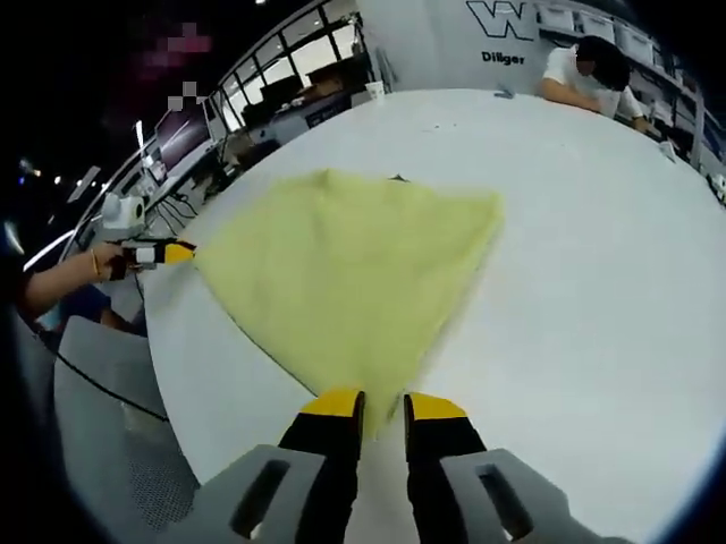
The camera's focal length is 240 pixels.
Q1. Find the depth of the spot at 524,169. Give it in centimeters. Return JSON.
A1. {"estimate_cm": 23.0}

Q2. Along the optical axis, what's the offset from the spot at 550,424 to the spot at 549,236? Give it in centimeters. Return JSON.
A2. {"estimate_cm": 7.5}

Q3. Can you tell how far the spot at 301,204 is from the camera? Give it in centimeters. Return JSON.
A3. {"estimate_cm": 29.4}

Q4. Taking the spot at 480,433 as the closer one, how much farther is the spot at 234,294? Give it in centimeters. Return JSON.
A4. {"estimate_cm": 12.4}

Q5. Can you tell how far the spot at 414,173 is from the camera? Give it in centimeters. Return JSON.
A5. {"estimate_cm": 27.2}

